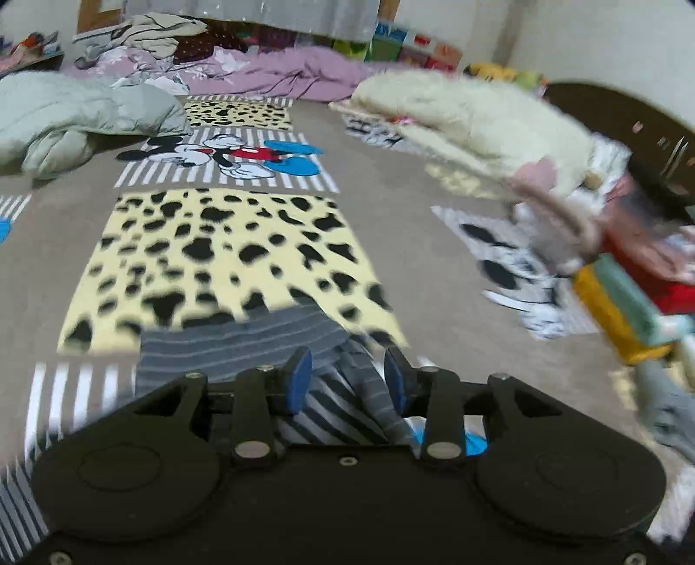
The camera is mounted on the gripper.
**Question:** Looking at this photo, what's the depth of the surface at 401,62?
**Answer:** 1.350m

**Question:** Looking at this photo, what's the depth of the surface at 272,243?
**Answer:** 0.340m

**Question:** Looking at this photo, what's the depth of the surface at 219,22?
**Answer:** 0.963m

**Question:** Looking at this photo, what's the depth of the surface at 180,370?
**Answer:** 0.182m

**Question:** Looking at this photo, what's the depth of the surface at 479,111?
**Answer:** 0.770m

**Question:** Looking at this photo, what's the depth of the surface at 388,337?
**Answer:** 0.285m

